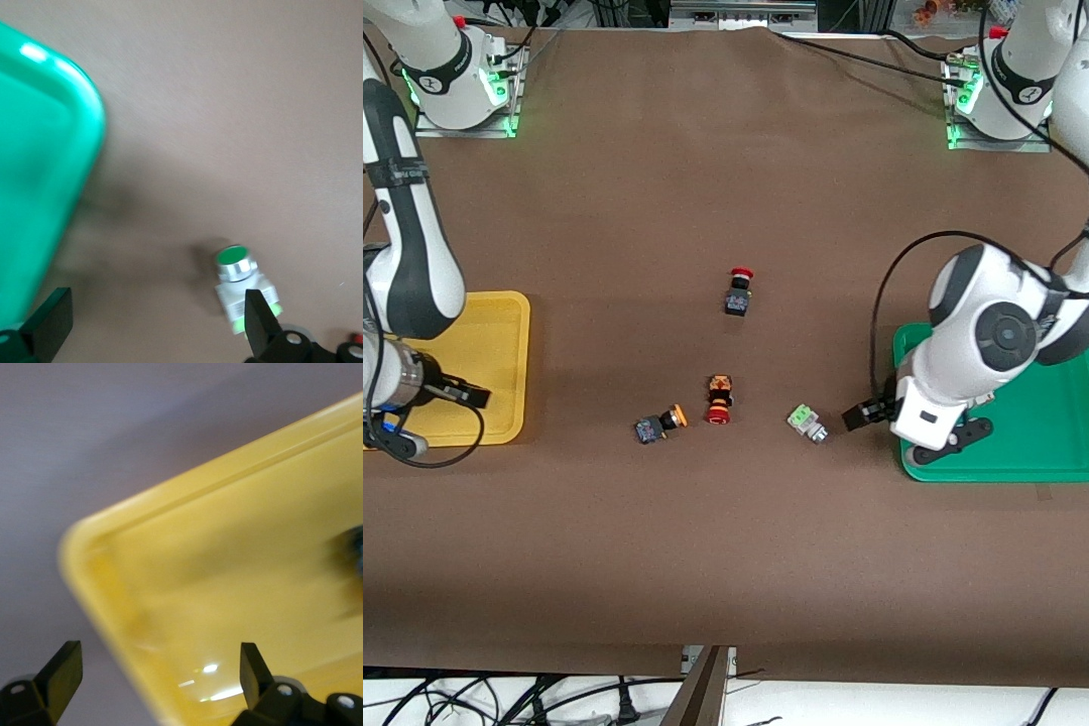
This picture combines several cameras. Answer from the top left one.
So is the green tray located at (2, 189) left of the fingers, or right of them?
Should be left.

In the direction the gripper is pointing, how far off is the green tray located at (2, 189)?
About 3.6 cm, forward only.

